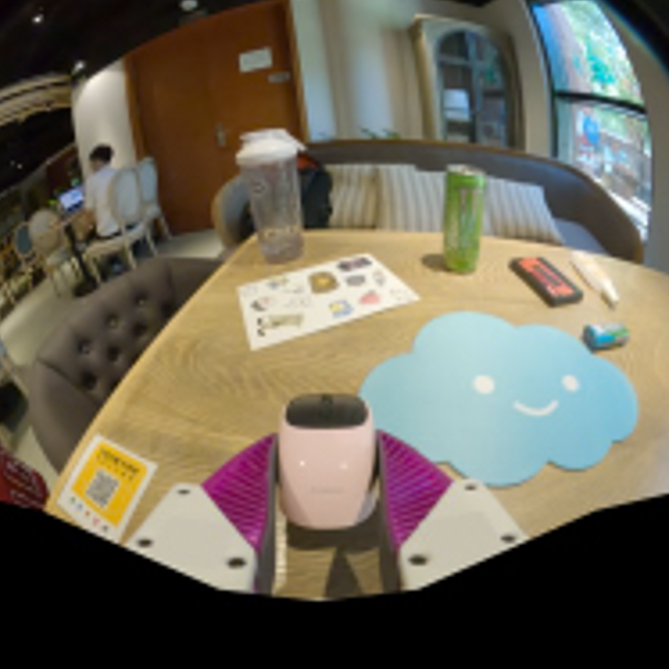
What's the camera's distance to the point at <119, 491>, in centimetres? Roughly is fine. 20 centimetres
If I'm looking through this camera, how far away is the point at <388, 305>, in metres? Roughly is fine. 0.38 metres
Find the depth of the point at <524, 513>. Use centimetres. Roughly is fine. 17 centimetres
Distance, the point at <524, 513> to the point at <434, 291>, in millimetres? 303 millimetres
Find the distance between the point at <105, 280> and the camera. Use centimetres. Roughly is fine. 255 centimetres
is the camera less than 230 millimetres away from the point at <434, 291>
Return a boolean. False
